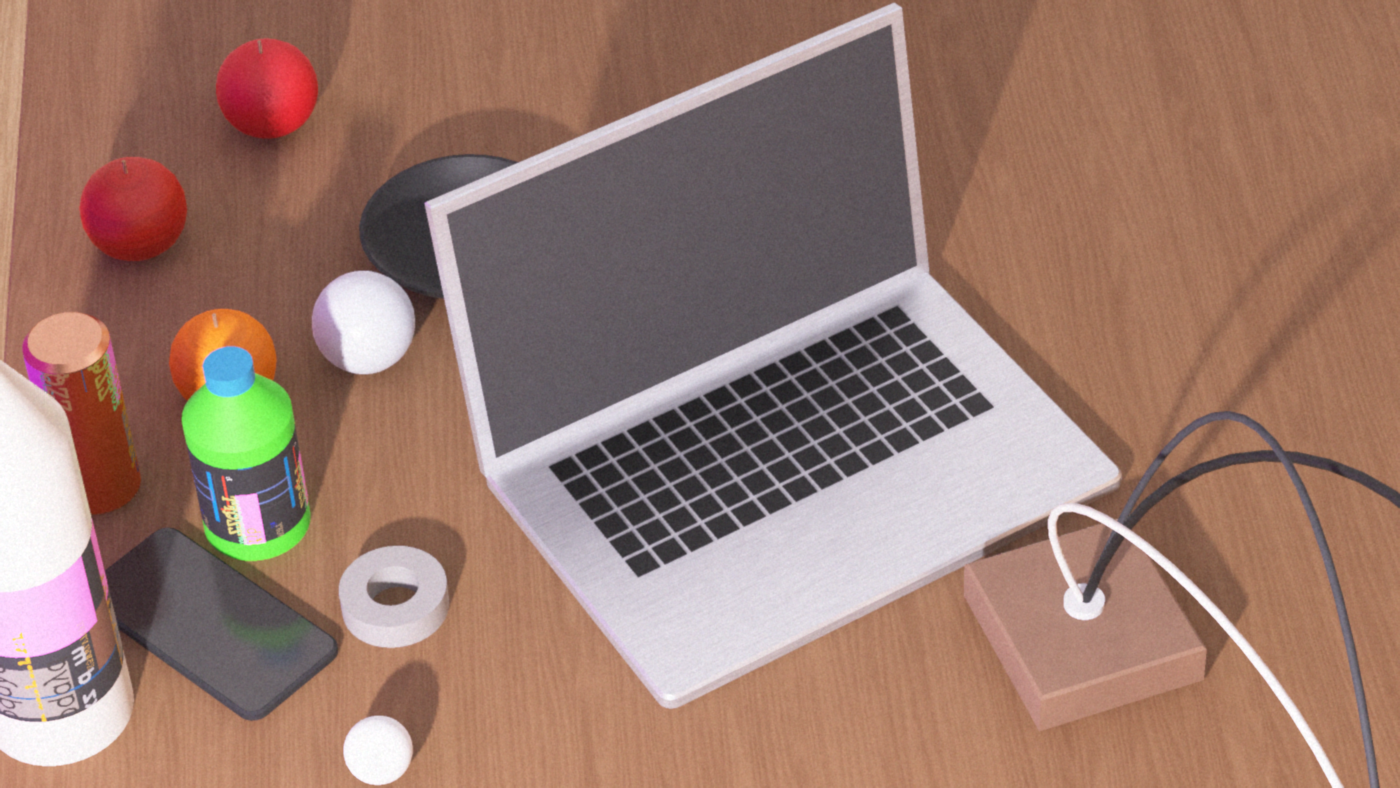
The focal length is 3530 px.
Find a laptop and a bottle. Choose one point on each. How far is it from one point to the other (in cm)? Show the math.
Laptop: pixel (743, 367), depth ≈ 227.8 cm
Bottle: pixel (245, 459), depth ≈ 213.0 cm
Offset across the image ≈ 30.7 cm
Depth offset = 227.8 - 213.0 = 14.8 cm
Total distance = sqrt(offset across the image^2 + depth offset^2) = sqrt(30.7^2 + 14.8^2) = 34.1 cm
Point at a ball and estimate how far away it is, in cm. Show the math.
Pixel: (378, 750)
Edges: (354, 774), (402, 726)
Size in pixels = sqrt((402 - 354)^2 + (774 - 726)^2) = 68 px
True size ≈ 3.9 cm
Depth = focal length * true size / size in pixels = 3530 * 3.9 / 68 = 202.5 cm
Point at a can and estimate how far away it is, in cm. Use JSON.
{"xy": [88, 403], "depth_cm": 215.3}
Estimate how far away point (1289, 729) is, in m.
2.067
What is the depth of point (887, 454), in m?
2.218
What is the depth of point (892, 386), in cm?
226.0
